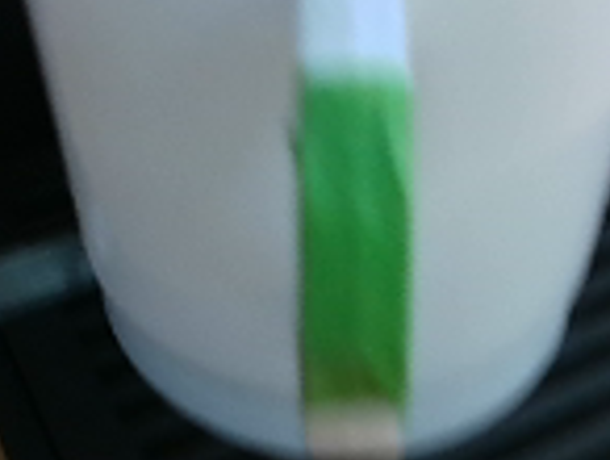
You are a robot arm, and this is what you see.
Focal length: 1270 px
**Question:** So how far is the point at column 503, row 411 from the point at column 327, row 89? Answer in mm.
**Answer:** 83mm

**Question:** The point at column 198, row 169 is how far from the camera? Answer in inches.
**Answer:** 4.9in

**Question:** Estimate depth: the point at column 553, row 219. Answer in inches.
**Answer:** 5.4in

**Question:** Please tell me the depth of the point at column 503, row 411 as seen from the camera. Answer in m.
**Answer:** 0.160m

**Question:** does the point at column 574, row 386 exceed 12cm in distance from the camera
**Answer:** yes

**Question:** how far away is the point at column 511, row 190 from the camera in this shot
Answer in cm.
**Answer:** 12.8cm

